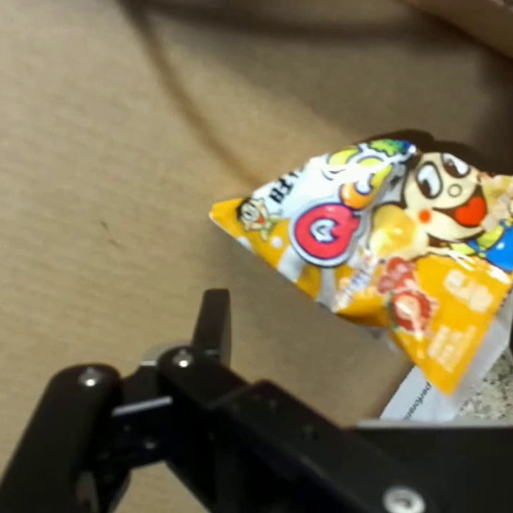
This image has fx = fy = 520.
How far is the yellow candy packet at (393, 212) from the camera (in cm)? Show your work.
Physical span ≈ 6.2 cm
Edges: (326, 307), (437, 152)
Apparent span = √((437 - 326)² + (307 - 152)²) = 191 px
Depth = focal length · physical span / apparent span = 520 · 6.2 / 191 = 16.9 cm
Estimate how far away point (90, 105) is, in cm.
18.4
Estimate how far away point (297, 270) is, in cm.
16.4
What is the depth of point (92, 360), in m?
0.224
